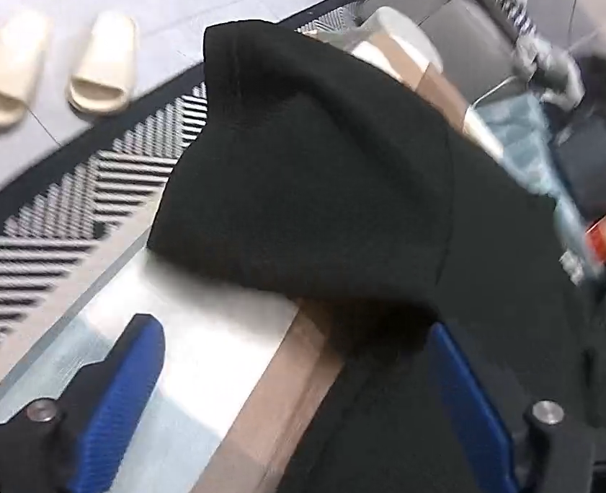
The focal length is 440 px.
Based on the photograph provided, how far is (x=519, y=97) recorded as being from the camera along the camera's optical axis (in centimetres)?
125.7

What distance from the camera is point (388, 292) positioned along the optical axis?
0.187m

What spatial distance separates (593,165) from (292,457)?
1046 millimetres

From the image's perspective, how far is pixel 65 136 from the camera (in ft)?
2.240

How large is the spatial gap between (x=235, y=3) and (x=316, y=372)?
4.122 feet

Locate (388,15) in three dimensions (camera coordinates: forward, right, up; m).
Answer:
(1.157, 0.249, 0.656)

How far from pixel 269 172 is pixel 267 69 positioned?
0.298 feet

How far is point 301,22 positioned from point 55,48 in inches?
32.31

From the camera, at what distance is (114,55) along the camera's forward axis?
29.22 inches

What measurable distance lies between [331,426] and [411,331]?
0.060 metres

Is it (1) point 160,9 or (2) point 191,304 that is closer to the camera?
(2) point 191,304

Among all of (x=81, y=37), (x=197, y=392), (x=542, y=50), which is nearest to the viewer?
(x=197, y=392)

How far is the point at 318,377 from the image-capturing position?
7.34 inches

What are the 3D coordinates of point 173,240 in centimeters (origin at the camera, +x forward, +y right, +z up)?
(16.2, -4.8, 0.2)

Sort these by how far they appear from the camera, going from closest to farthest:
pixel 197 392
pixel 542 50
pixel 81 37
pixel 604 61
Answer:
pixel 197 392 → pixel 81 37 → pixel 542 50 → pixel 604 61

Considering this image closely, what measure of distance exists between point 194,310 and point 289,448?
0.066 m

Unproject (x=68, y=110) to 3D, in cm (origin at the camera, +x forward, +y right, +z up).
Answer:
(70.2, -42.0, 23.7)

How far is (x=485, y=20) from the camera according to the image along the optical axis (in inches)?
49.83

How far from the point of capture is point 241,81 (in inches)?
10.45

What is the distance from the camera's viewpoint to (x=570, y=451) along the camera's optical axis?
0.185 feet

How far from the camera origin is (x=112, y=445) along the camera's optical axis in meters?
0.070

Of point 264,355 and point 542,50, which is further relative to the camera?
point 542,50

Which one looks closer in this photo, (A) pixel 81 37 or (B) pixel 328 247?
(B) pixel 328 247
